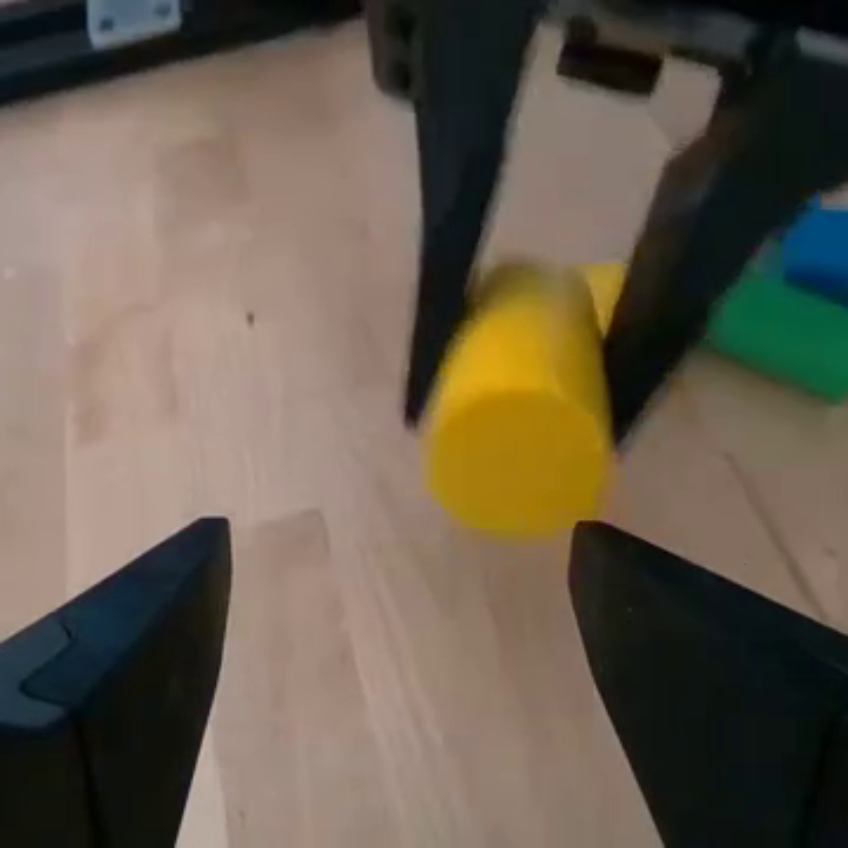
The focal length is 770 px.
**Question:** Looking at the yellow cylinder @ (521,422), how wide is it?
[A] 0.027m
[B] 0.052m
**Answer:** A

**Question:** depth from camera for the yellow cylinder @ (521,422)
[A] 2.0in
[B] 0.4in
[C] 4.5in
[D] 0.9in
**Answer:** C

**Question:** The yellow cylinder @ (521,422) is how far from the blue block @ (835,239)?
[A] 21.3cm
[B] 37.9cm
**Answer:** A

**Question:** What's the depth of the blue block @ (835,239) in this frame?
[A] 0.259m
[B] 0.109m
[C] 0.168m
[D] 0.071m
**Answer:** A

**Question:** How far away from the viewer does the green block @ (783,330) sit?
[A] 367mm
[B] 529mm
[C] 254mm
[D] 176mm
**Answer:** C

